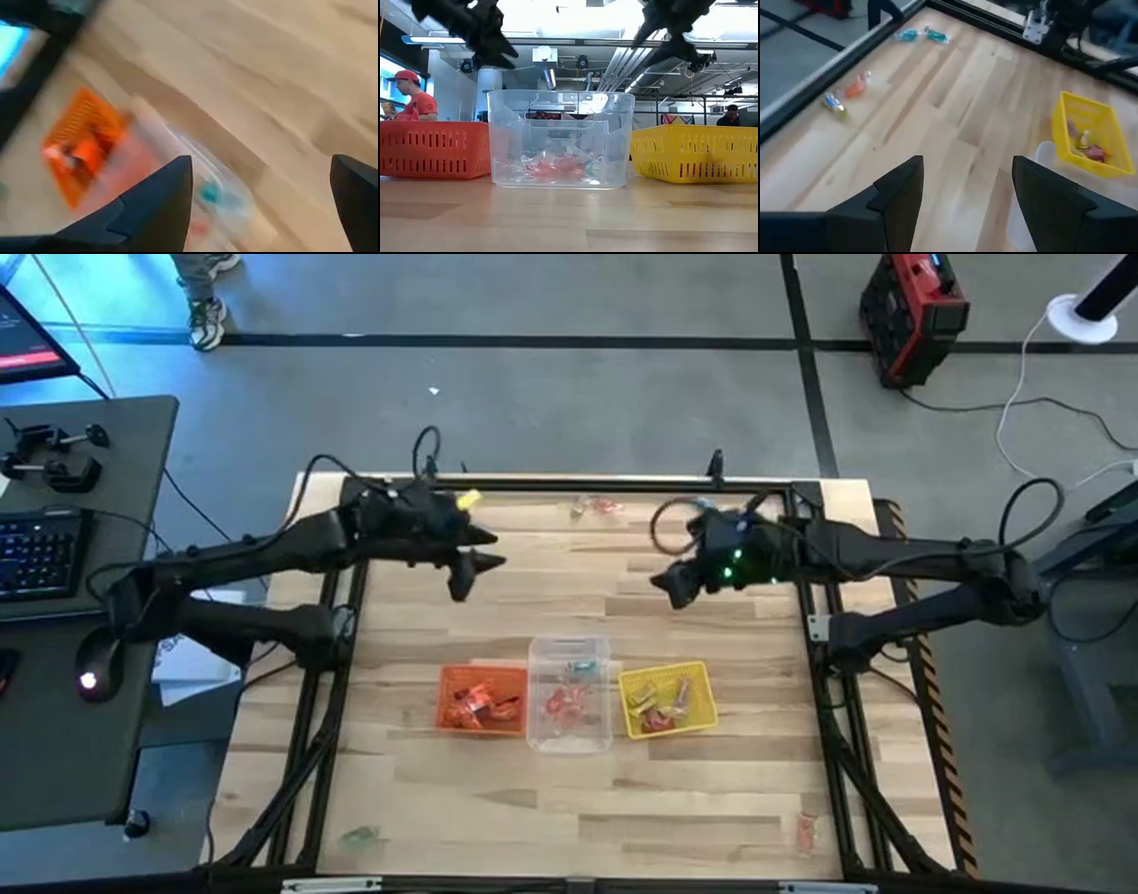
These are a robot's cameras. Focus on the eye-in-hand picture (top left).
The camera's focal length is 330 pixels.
Q: How far do the fingertips need to slide left or right to match up with the orange tub at (86, 141)?
A: right: 21 cm B: left: 21 cm
A: B
Q: Determine if the end effector, advanced 20 cm along its pointing direction, would still be short of the orange tub at (86, 141).
A: No B: Yes
A: B
